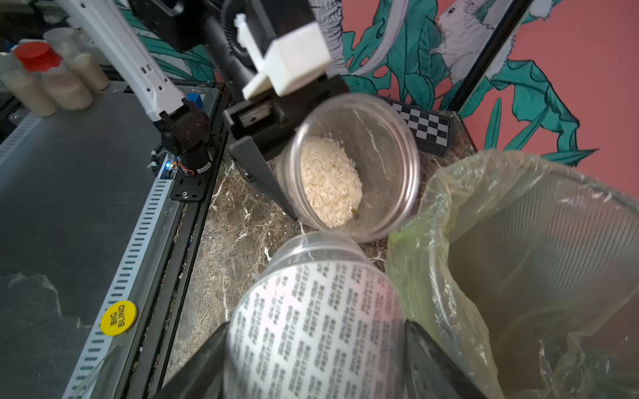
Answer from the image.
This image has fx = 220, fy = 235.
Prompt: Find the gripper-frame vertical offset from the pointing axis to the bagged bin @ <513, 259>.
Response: It's 114 millimeters down.

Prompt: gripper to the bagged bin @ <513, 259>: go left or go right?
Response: It's right for the bagged bin @ <513, 259>.

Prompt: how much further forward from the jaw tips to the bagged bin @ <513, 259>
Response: The bagged bin @ <513, 259>: 186 millimeters.

